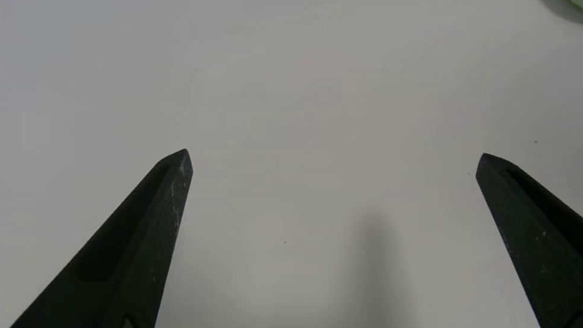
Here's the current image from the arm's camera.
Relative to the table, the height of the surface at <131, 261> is 4.4 in.
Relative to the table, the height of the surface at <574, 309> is 3.6 in.
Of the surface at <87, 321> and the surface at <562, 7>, the surface at <562, 7> is lower.
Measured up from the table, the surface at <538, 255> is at 3.4 in.
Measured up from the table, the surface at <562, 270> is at 3.6 in.
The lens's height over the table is 7.2 in.
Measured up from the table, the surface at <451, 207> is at 0.0 in.
